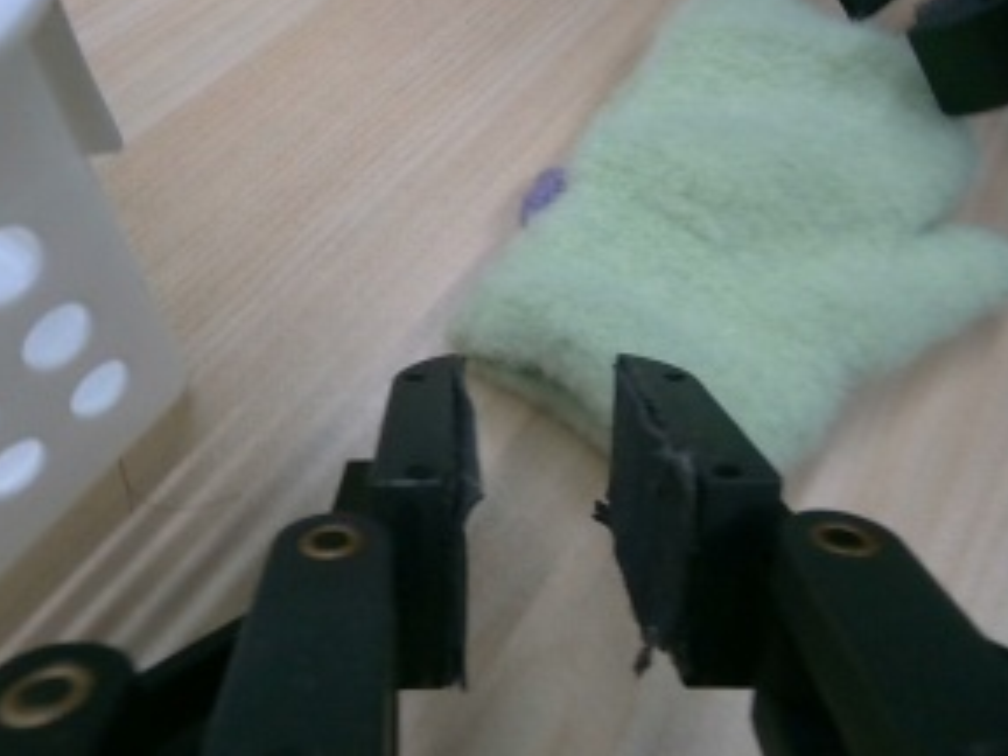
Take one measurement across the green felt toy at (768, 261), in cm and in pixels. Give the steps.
Physical span ≈ 6.8 cm
Endpoints: (588, 134), (906, 358)
Apparent span = √((906 − 588)² + (358 − 134)²) = 389 px
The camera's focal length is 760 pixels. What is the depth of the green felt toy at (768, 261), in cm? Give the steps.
Distance from the camera = focal length × physical span ÷ apparent span = 760 × 6.8 ÷ 389 = 13.3 cm
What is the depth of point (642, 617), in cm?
8.5
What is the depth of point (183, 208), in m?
0.15
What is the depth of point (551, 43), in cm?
17.9
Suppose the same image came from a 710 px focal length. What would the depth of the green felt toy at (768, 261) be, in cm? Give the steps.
Distance from the camera = focal length × physical span ÷ apparent span = 710 × 6.8 ÷ 389 = 12.4 cm
